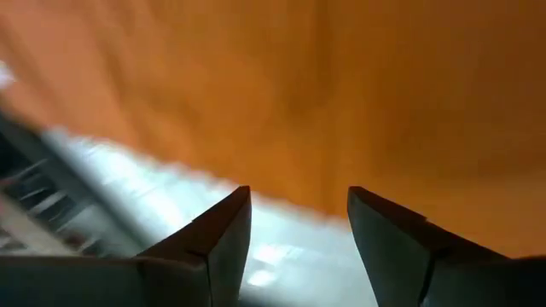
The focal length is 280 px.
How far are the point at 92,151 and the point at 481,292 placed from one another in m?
0.345

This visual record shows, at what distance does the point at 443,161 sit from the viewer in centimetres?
11.5

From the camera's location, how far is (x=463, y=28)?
0.083 meters

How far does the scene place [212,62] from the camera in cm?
13.9

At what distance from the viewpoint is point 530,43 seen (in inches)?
3.10

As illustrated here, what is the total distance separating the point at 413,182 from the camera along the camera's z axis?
0.129 m

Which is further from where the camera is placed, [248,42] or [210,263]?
[248,42]

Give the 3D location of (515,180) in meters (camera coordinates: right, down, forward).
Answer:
(0.093, 0.009, 0.106)

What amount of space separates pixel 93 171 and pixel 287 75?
32.3cm

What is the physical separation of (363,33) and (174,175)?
0.648 feet

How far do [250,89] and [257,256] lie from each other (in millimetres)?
189

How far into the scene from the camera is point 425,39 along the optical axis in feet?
0.296

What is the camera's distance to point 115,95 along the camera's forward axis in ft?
0.659

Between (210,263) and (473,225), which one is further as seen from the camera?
(473,225)

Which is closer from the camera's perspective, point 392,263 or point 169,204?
point 392,263

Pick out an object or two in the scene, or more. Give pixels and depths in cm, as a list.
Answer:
- towel [341,85]: 11.4 cm

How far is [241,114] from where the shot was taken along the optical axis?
0.154m

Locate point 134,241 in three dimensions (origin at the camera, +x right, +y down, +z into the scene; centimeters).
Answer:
(-21.8, 13.3, 42.5)
